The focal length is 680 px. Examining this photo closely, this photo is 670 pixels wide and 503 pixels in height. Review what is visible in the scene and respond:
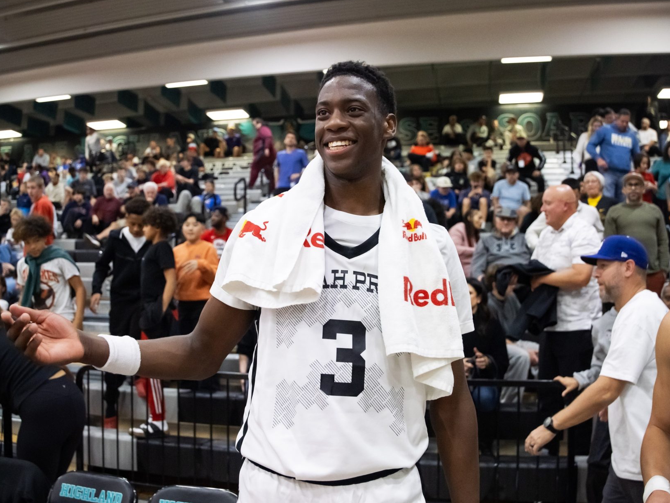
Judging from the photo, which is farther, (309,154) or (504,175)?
(309,154)

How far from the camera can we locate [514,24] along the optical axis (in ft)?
54.0

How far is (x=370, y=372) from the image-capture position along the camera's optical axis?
1778mm

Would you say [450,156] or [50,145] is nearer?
[450,156]

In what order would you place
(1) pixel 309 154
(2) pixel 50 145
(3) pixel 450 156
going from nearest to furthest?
1. (3) pixel 450 156
2. (1) pixel 309 154
3. (2) pixel 50 145

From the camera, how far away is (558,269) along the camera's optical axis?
19.0 ft

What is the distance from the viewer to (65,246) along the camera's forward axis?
12911mm

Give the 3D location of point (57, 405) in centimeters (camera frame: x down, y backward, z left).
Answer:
(98, -427, 178)

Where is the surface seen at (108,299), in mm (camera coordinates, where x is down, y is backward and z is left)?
(767, -10791, 3649)

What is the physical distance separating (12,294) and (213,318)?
9167 millimetres

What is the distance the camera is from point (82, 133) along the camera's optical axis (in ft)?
90.7

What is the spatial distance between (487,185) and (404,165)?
5952 millimetres

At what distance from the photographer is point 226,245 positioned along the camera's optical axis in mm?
1897

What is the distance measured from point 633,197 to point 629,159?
350cm

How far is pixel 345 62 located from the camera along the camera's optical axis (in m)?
2.02

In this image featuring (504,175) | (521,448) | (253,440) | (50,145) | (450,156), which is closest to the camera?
(253,440)

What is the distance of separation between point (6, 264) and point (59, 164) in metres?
12.7

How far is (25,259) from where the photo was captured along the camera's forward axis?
6489 millimetres

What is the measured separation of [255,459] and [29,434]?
10.1 feet

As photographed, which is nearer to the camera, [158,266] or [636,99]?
[158,266]

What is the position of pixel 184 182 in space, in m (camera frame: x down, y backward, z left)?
(-1.45, -14.13, 3.17)

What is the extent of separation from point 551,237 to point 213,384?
3.37 metres

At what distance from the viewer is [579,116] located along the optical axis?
2376cm
